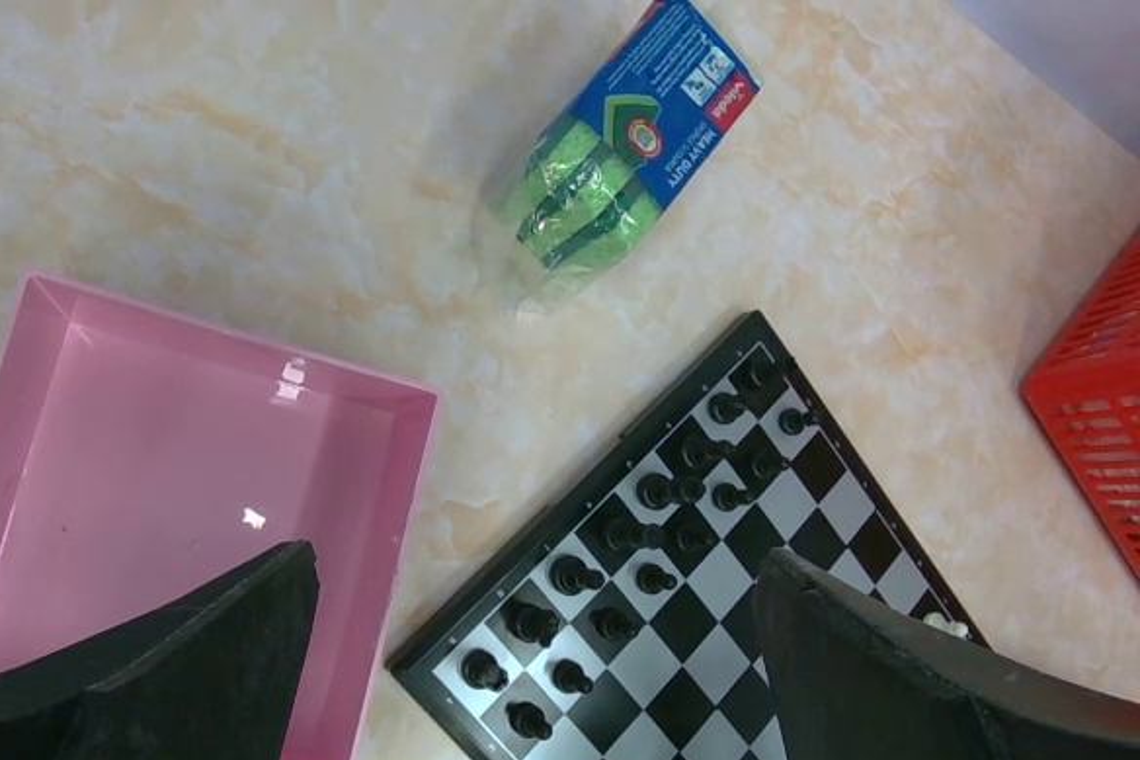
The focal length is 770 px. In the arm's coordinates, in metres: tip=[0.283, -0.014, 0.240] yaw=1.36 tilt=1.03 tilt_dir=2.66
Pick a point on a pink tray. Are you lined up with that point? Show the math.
Pink tray: pixel (153, 448)
Spot straight below the gripper: (346, 557)
Offset right in the picture ≈ -0.083 m
Offset up in the picture ≈ 0.047 m
Picture right, in the arm's axes = (cos(yaw), sin(yaw)) = (cos(1.36), sin(1.36)) = (0.209, 0.978)
Picture up, in the arm's axes = (-sin(yaw), cos(yaw)) = (-0.978, 0.209)
Move = offset right * picture right + offset up * picture up = -0.083 * (0.209, 0.978) + 0.047 * (-0.978, 0.209) = (-0.063, -0.071) m
New position = tip + move = (0.283, -0.014) + (-0.063, -0.071) = (0.220, -0.085) m
Distance to move = sqrt((-0.063)^2 + (-0.071)^2) = 0.095 m
Lined up (within 0.02 m)? 0.095 >= 0.02, so no
